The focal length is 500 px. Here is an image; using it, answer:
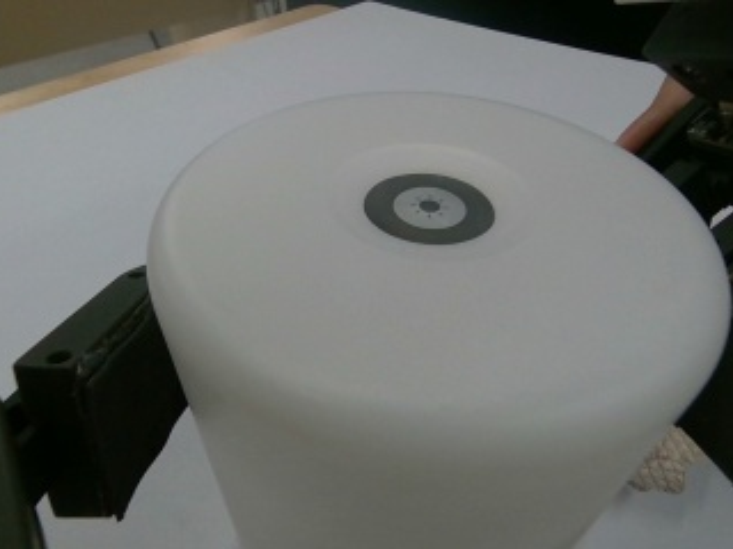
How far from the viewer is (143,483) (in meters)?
0.166

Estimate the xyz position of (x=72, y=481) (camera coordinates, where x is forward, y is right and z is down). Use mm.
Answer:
(69, -42, 29)

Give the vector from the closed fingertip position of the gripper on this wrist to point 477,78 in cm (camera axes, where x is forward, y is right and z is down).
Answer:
(30.7, 8.6, -17.3)

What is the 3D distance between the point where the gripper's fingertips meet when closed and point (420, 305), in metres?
0.059

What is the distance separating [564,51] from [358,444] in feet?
1.699

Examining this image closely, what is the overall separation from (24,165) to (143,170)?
7.8cm

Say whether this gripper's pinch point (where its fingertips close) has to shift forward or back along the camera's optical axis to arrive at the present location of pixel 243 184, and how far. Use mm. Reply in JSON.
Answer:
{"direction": "back", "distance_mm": 43}

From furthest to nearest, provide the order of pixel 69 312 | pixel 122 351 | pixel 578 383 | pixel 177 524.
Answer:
pixel 69 312 → pixel 177 524 → pixel 122 351 → pixel 578 383

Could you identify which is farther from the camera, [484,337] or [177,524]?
[177,524]

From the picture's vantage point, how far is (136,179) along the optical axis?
0.301 metres

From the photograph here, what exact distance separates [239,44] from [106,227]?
0.289 meters

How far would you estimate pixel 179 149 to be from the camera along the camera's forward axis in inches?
12.93

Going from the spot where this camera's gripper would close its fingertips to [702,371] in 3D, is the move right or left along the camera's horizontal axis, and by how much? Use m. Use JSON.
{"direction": "right", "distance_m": 0.027}

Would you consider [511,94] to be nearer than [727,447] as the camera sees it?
No

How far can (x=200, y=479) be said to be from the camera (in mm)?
167

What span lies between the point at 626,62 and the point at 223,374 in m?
0.517

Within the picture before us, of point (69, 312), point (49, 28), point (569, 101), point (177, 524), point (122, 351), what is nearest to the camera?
point (122, 351)

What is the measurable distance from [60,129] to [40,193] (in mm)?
84

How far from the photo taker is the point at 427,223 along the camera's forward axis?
0.213 feet

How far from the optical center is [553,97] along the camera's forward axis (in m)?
0.397

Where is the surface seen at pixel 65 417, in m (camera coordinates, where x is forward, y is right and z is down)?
(0.065, -0.040, 0.019)

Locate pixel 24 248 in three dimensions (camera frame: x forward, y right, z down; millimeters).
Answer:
(252, -176, -14)

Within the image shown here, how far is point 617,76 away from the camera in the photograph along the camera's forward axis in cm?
43.0

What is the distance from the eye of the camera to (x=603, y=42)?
1.848 feet

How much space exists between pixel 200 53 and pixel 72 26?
1131 mm

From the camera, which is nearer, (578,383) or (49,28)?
(578,383)

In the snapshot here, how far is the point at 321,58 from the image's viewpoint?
44.8cm
